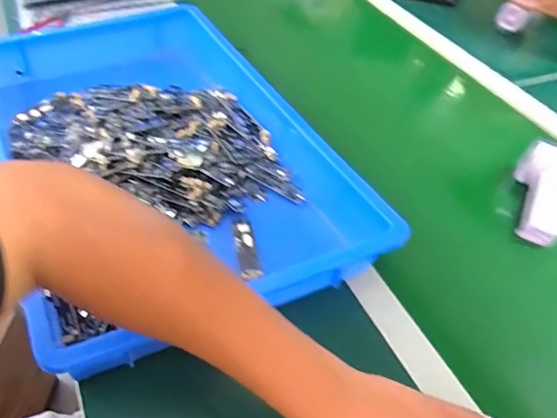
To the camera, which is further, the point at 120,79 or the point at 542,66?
the point at 542,66

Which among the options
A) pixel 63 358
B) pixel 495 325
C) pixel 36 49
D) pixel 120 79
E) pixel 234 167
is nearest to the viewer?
pixel 63 358

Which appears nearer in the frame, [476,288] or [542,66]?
[542,66]

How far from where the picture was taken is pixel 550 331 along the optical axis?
107.4 centimetres

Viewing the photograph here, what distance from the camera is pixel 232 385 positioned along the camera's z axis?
408mm

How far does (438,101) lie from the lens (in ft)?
4.02

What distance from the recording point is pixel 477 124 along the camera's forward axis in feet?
3.86

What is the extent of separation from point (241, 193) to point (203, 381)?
0.792ft

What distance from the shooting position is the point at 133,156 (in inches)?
20.63

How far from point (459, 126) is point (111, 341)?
1063 mm

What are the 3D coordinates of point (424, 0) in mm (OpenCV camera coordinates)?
(301, -452, 1098)

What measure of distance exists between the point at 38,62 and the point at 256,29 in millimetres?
1155

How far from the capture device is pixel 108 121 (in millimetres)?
589

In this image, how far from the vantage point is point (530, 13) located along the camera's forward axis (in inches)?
38.52

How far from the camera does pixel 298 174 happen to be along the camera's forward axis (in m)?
0.61

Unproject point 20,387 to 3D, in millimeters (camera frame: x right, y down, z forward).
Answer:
(-511, 356, 801)

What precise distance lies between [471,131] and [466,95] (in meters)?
0.09

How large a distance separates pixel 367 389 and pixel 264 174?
0.32 metres

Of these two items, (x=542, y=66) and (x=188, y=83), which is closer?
(x=188, y=83)

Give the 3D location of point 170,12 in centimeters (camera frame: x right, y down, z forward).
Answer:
(-18.6, -32.9, 75.5)

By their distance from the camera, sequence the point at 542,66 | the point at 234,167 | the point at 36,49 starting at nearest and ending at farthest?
the point at 234,167 < the point at 36,49 < the point at 542,66

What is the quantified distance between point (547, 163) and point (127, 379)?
1.875ft

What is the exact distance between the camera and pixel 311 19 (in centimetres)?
142.2
